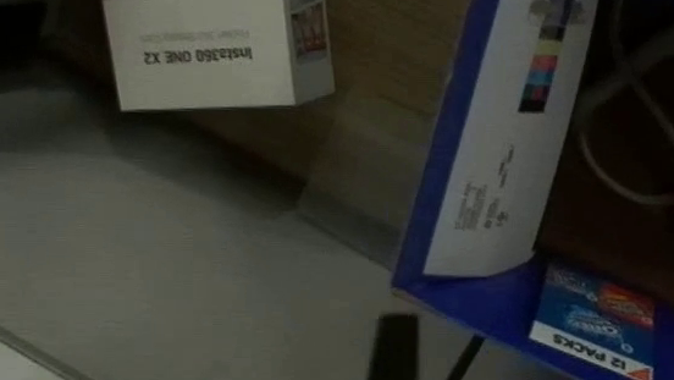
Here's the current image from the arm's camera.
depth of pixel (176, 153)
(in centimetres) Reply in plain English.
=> Its depth is about 60.3 cm.
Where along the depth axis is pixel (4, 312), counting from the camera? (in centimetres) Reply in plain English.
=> The depth is 40.9 cm.
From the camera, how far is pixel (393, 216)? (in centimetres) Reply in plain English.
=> Depth: 56.4 cm.
